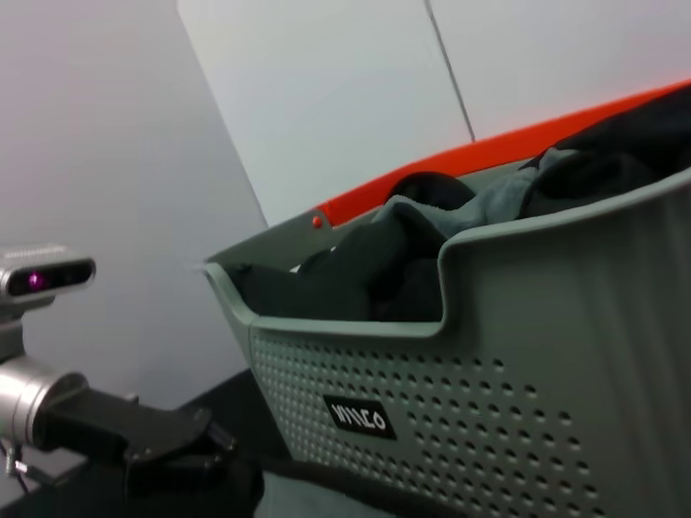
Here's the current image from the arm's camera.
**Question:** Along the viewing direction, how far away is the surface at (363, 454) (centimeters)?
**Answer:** Approximately 35.3 cm

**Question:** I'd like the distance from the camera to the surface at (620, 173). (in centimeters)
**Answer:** Approximately 29.5 cm

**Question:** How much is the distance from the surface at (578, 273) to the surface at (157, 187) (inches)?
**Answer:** Approximately 27.4 in

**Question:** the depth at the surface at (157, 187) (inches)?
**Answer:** Approximately 32.1 in

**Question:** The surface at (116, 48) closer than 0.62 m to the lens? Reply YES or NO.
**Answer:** NO

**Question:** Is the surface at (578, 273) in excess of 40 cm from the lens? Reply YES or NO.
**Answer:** NO

